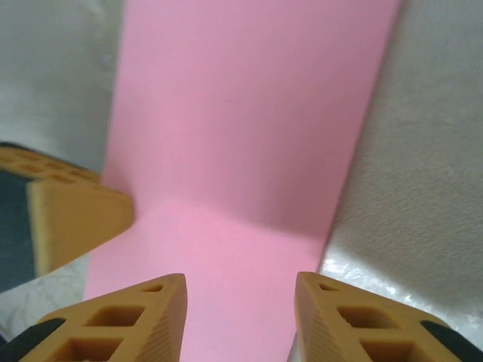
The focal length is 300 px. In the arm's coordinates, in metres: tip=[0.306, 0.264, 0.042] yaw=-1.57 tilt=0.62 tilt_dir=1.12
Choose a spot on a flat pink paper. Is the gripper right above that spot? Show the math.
Flat pink paper: pixel (249, 136)
Where the gripper would land: (284, 249)
Error right in the image: about -0.015 m
Error up in the image: about 0.045 m
Image right, in the arm's axes = (cos(yaw), sin(yaw)) = (cos(-1.57), sin(-1.57)) = (0.001, -1.000)
Image up, in the arm's axes = (-sin(yaw), cos(yaw)) = (1.000, 0.001)
Move = error right * image right + error up * image up = -0.015 * (0.001, -1.000) + 0.045 * (1.000, 0.001) = (0.045, 0.015) m
Target = tip + move = (0.306, 0.264) + (0.045, 0.015) = (0.351, 0.279) m
Distance to move = sqrt(0.045^2 + 0.015^2) = 0.047 m
Lined up (within 0.02 m)? 0.047 >= 0.02, so no
